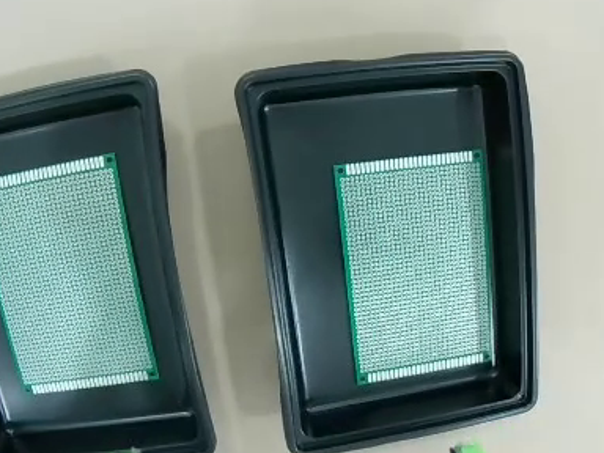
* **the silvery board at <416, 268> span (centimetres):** 12
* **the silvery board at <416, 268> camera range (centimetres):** 30
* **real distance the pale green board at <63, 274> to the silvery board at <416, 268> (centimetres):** 18
